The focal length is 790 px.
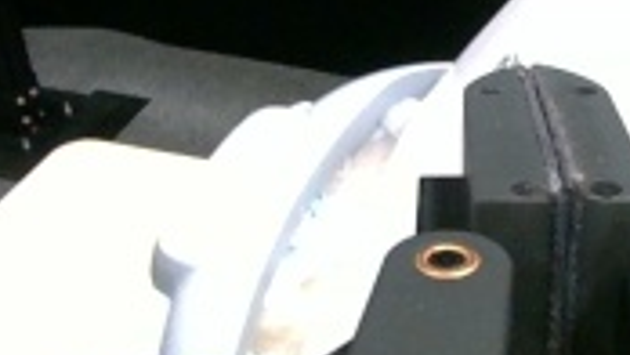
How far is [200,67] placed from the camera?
196.6cm

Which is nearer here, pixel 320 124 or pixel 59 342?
pixel 320 124

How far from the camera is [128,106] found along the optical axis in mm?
1849

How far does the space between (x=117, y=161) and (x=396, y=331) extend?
616mm

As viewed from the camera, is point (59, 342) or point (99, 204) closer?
point (59, 342)

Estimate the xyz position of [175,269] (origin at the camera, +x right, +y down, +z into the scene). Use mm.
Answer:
(-31, 21, 197)

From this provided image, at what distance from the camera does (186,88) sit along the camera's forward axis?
1904mm

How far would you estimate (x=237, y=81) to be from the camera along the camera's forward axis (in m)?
1.91

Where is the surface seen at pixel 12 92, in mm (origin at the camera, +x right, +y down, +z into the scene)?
(-606, -181, 1731)

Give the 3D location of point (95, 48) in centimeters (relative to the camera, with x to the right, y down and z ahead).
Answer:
(-53.5, -32.6, 206.2)

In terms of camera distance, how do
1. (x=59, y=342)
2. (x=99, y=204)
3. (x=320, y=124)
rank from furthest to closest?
(x=99, y=204) > (x=59, y=342) > (x=320, y=124)

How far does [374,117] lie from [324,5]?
132.9 centimetres

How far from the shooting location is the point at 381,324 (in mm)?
65

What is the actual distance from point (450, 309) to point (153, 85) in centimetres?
190.7

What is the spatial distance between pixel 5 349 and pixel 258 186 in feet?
1.19

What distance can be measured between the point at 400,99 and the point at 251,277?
7.6 cm

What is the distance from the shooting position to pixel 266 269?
19.2 cm

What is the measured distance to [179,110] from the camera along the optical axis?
1.83 m

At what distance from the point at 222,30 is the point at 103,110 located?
1.167ft

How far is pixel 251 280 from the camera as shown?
0.19 metres

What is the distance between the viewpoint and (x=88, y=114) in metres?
1.83

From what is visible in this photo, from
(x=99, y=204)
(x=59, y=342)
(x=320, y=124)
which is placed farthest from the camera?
(x=99, y=204)
